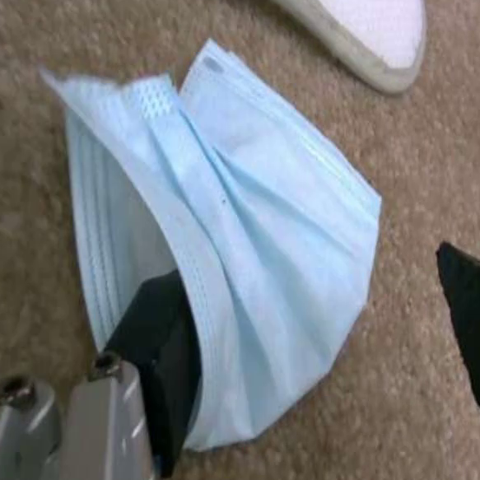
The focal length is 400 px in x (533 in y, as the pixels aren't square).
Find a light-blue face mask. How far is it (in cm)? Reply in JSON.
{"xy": [212, 182], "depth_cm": 11.4}
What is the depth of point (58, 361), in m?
0.099
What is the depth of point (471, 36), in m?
0.309
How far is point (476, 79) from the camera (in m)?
0.284
